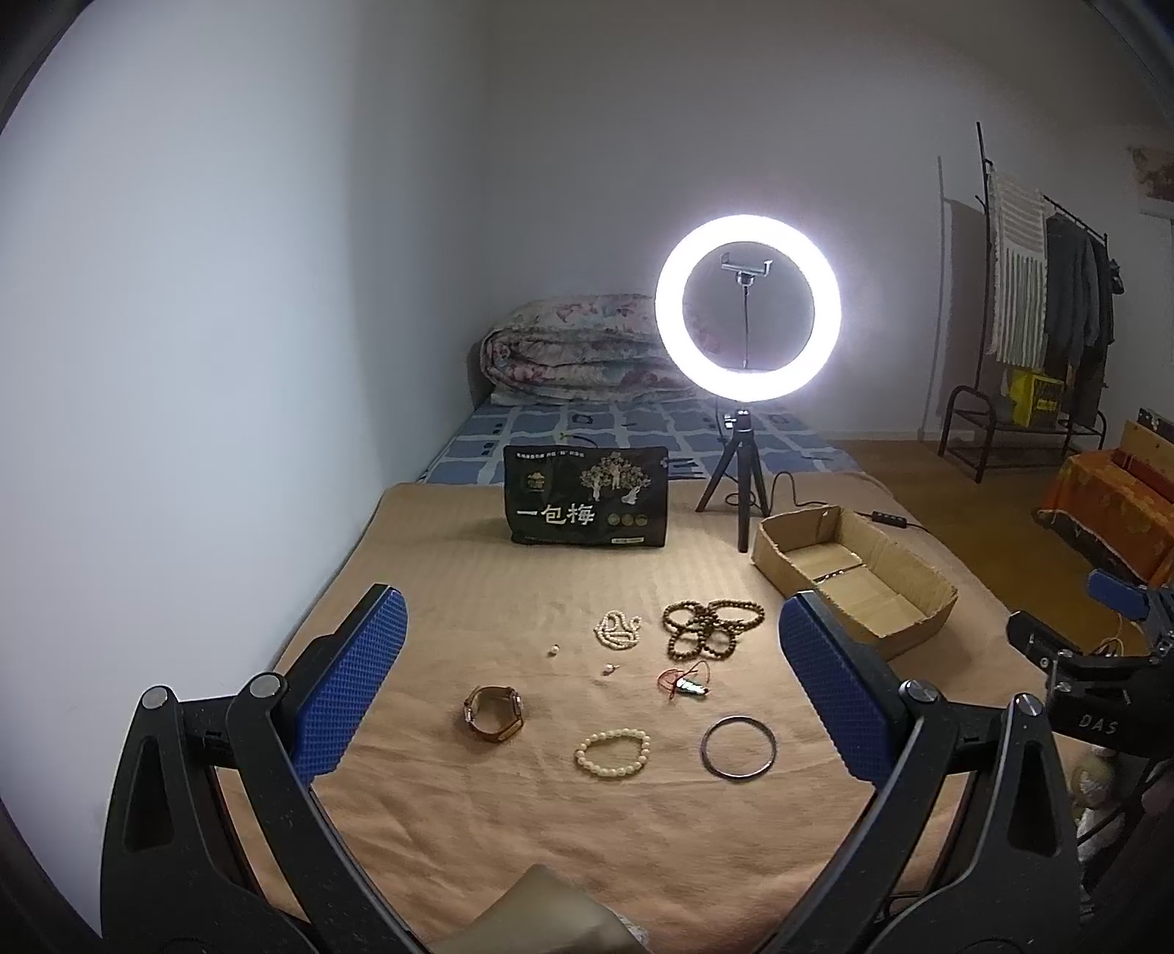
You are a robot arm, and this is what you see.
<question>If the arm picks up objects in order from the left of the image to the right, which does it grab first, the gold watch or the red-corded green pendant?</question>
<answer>the gold watch</answer>
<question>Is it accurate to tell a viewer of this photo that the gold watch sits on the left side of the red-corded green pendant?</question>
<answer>yes</answer>
